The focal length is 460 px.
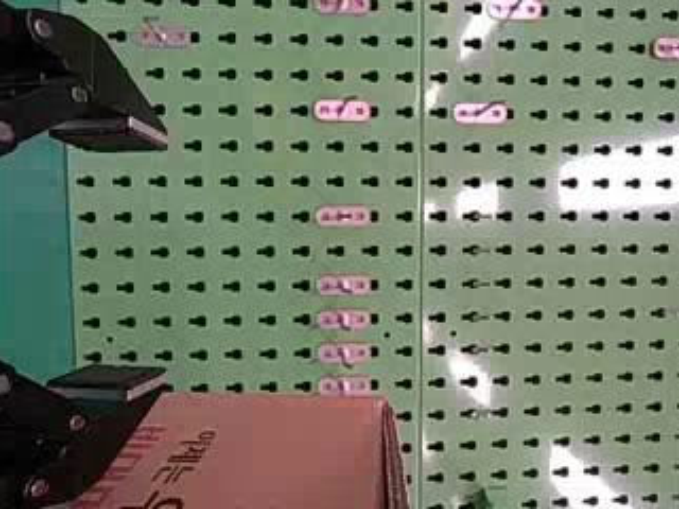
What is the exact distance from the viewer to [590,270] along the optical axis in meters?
0.66

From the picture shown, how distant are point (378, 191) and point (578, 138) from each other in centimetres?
29.8

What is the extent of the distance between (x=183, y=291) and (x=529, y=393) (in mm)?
526

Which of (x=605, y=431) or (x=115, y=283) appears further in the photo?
(x=605, y=431)

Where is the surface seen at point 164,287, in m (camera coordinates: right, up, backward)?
(-0.239, -0.045, -0.638)

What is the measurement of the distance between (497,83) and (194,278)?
1.631 feet

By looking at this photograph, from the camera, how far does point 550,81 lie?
630 mm

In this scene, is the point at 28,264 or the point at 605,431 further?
the point at 605,431

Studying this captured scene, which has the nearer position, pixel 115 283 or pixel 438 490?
pixel 115 283

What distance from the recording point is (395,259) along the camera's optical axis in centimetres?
64.3

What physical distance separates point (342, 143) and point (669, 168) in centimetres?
48.1

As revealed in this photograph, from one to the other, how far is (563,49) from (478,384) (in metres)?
0.49

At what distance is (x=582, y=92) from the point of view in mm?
632

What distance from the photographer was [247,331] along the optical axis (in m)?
0.64

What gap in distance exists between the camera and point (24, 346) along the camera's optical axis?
24.98 inches

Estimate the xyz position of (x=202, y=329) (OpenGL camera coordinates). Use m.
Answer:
(-0.187, -0.104, -0.638)

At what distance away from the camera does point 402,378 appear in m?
0.66

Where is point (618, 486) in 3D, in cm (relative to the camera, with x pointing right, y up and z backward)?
(43.8, -36.5, -68.9)

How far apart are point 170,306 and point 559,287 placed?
55.4 cm

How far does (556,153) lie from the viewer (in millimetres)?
639

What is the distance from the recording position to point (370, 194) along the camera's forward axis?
2.077 ft
